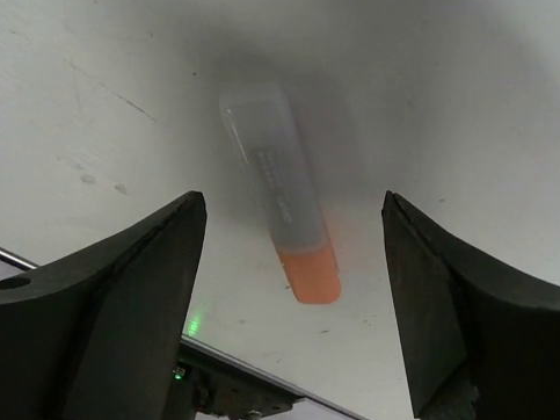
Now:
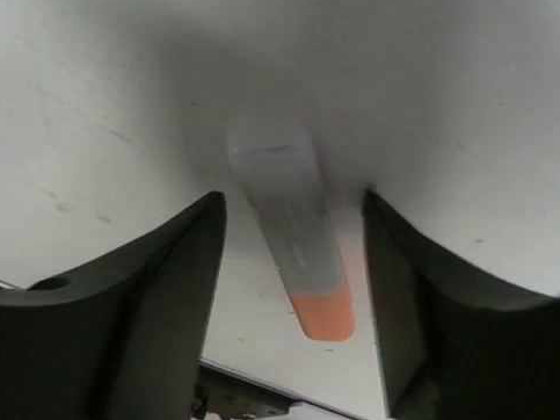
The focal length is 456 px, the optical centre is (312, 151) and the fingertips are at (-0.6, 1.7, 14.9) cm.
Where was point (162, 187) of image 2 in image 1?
[170, 155]
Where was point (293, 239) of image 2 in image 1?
[277, 192]
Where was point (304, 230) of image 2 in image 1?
[286, 182]
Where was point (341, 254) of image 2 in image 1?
[321, 208]
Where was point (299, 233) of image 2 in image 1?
[282, 186]
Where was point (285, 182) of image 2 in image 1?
[266, 132]
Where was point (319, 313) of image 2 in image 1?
[306, 273]
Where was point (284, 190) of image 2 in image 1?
[266, 140]
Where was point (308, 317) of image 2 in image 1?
[297, 277]
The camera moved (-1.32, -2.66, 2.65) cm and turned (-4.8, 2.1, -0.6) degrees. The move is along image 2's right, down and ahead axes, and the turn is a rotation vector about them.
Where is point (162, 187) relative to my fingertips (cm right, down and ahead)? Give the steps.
Match in image 1: (170, 155)
Lens distortion: small
Without the rotation = (170, 155) rotated by (4.8, -2.1, 0.6) degrees = (151, 115)
Disparity in y = 115 − 187 = -72 px
Pixels from centre = 115 − 151 = -36 px
Depth = (focal length × move down − pixels from centre × move ahead) / disparity = (456 × (-2.66) − (-36) × 2.65) / (-72) = (-1212.96 − (-95.4)) / (-72) = -1117.56 / (-72) = 15.5 cm
Right of the camera = (x − centre x) × depth / focal length = (162 − 312) × 15.5 / 456 = -5.1 cm
Down from the camera = (y − centre y) × depth / focal length = (187 − 151) × 15.5 / 456 = 1.2 cm
Offset = (right, down, depth) − fingertips = (-5.1, 1.2, 15.5) − (-0.6, 1.7, 14.9) = (-4.5, -0.5, 0.6) cm
Between the fingers? maybe
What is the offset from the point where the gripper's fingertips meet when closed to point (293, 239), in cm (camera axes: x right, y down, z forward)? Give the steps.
Match in image 1: (277, 192)
Lens distortion: small
Without the rotation = (277, 192) rotated by (4.8, -2.1, 0.6) degrees = (260, 153)
Disparity in y = 153 − 239 = -86 px
Pixels from centre = 153 − 151 = 2 px
Depth = (focal length × move down − pixels from centre × move ahead) / disparity = (456 × (-2.66) − 2 × 2.65) / (-86) = (-1212.96 − 5.3) / (-86) = -1218.26 / (-86) = 14.2 cm
Right of the camera = (x − centre x) × depth / focal length = (293 − 312) × 14.2 / 456 = -0.6 cm
Down from the camera = (y − centre y) × depth / focal length = (239 − 151) × 14.2 / 456 = 2.7 cm
Offset = (right, down, depth) − fingertips = (-0.6, 2.7, 14.2) − (-0.6, 1.7, 14.9) = (0.0, 1.0, -0.7) cm
Between the fingers? yes
